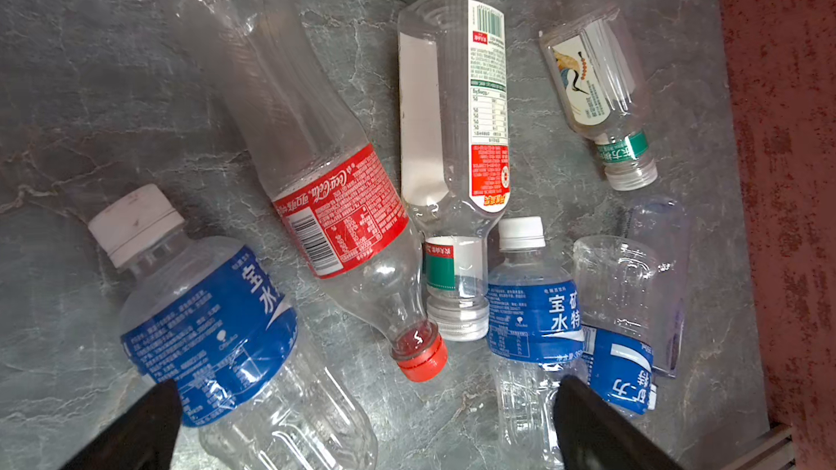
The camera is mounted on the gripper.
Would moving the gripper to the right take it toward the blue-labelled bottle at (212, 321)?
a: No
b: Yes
a
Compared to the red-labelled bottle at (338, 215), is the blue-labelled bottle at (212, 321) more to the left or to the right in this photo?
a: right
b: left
b
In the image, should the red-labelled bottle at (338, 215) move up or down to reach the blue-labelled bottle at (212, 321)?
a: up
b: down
b
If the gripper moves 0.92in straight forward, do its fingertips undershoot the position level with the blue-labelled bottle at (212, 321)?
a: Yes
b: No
a
